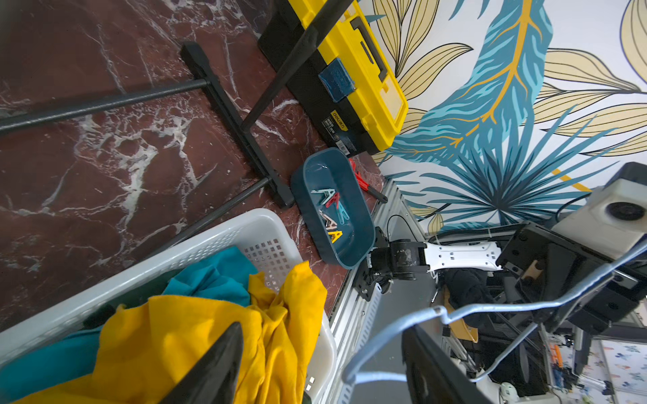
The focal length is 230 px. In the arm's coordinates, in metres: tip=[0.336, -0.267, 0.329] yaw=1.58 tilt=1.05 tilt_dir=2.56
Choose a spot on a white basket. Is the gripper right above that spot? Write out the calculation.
White basket: pixel (254, 230)
Spot straight below the gripper: (198, 306)
Gap right in the picture ≈ 0.084 m
Gap up in the picture ≈ 0.089 m
Picture right, in the arm's axes = (cos(yaw), sin(yaw)) = (cos(1.58), sin(1.58)) = (-0.009, 1.000)
Picture up, in the arm's axes = (-sin(yaw), cos(yaw)) = (-1.000, -0.009)
Move = gap right × picture right + gap up × picture up = 0.084 × (-0.009, 1.000) + 0.089 × (-1.000, -0.009) = (-0.090, 0.083) m
Target = tip + move = (0.336, -0.267) + (-0.090, 0.083) = (0.246, -0.184) m
Distance to move = √((-0.090)² + 0.083²) = 0.122 m
Lined up (within 0.02 m)? 0.122 ≥ 0.02, so no
